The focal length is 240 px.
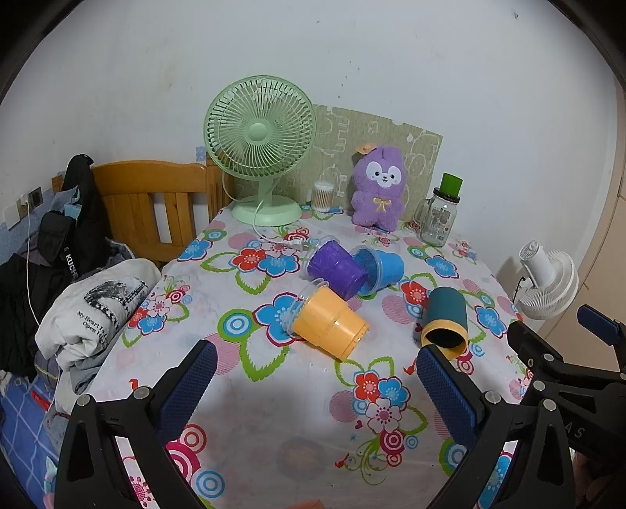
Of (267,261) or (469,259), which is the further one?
(469,259)

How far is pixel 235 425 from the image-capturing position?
19.0 centimetres

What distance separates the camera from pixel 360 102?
1.628ft

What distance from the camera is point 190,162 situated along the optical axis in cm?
58.6

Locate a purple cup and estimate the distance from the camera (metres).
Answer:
(337, 270), 0.335 metres

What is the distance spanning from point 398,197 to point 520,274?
73.8cm

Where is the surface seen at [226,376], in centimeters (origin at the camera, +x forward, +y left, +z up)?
(23.3, 9.7, -11.2)

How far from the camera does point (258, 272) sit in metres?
0.387

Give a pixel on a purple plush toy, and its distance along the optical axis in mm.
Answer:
[378, 188], 537 mm

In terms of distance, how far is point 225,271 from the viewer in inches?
14.85

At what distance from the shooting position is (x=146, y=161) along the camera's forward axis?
0.542 metres

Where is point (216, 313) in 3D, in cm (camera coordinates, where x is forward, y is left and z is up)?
(30.4, 13.4, -5.4)

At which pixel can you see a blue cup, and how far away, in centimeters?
[378,268], 33.2 centimeters

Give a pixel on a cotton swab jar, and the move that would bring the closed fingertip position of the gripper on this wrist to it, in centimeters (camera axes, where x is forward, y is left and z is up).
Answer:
[323,196], offset (47.4, -2.0, 23.5)

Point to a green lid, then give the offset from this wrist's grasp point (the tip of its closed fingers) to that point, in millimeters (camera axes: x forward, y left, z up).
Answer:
(451,185), offset (348, -323, 242)

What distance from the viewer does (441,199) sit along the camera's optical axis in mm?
502

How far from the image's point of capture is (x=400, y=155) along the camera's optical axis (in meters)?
0.553

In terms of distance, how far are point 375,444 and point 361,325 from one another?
130 millimetres

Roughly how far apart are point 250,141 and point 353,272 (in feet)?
0.961

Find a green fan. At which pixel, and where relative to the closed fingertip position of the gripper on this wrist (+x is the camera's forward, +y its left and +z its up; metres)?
(260, 153), offset (0.266, 0.101, 0.256)

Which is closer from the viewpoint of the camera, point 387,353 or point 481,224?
point 387,353

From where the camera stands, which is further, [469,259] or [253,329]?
[469,259]

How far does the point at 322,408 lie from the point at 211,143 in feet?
1.542
